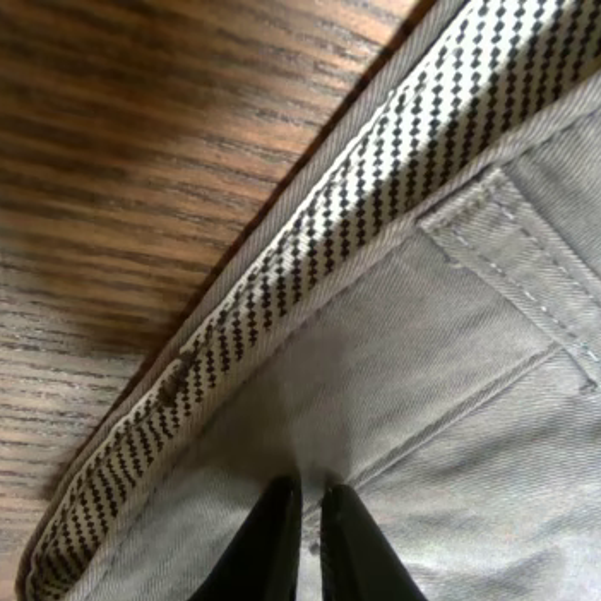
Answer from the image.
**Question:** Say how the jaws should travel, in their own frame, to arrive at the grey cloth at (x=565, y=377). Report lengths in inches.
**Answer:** Getting the fingertips onto the grey cloth at (x=565, y=377) requires moving 1.6 inches to the right, 0.9 inches up and 0.2 inches forward.

